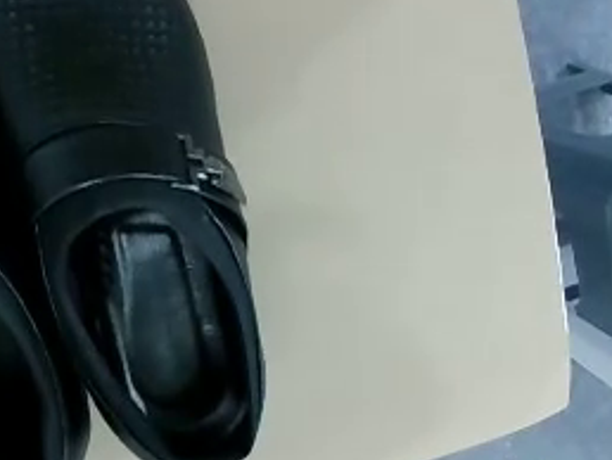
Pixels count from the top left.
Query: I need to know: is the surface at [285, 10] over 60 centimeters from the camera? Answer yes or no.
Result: No
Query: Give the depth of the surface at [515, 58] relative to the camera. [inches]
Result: Roughly 15.7 inches
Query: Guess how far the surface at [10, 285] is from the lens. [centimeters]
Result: Roughly 27.6 centimeters
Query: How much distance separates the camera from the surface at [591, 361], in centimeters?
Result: Roughly 86.8 centimeters
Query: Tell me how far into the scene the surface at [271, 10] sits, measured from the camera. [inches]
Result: Roughly 14.4 inches
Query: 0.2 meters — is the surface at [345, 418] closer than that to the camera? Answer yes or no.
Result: No
